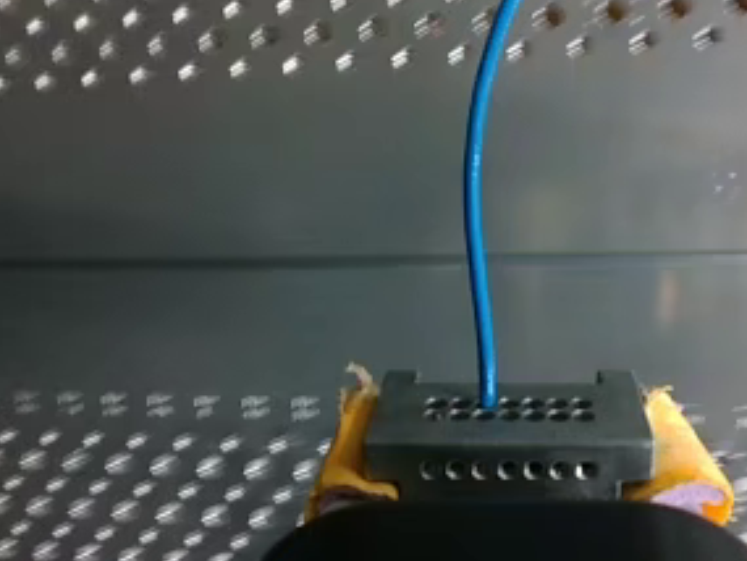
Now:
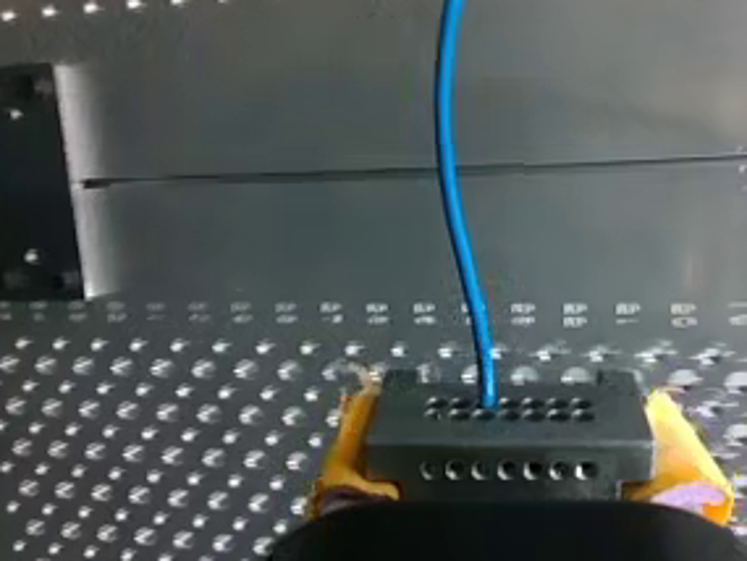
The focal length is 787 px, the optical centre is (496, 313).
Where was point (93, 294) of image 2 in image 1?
out of view
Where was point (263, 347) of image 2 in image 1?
[4, 437]
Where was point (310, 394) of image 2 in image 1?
[51, 486]
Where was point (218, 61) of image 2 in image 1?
out of view
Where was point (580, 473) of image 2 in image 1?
moved
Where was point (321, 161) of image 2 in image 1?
[50, 252]
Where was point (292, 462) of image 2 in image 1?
[37, 555]
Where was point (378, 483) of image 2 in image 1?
moved
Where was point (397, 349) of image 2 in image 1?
[133, 442]
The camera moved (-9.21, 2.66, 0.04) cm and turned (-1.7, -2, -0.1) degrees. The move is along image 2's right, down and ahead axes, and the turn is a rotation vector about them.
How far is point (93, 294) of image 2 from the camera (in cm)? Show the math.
In image 1: out of view, so can't triangulate
Estimated depth ≈ 34.4 cm
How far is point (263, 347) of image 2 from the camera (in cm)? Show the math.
In image 1: (4, 437)
Lens distortion: small
Corrected for the turn = (4, 437) rotated by (1.7, 2, 0.1) degrees = (43, 410)
Shift in x = 43 - 263 = -220 px
Pixels from centre = 43 - 496 = -453 px
Depth = (focal length * move right - pixels from centre * move ahead) / shift = (787 * (-9.21) - (-453) * 0.04) / (-220) = (-7248.27 - (-18.12)) / (-220) = -7230.15 / (-220) = 32.9 cm
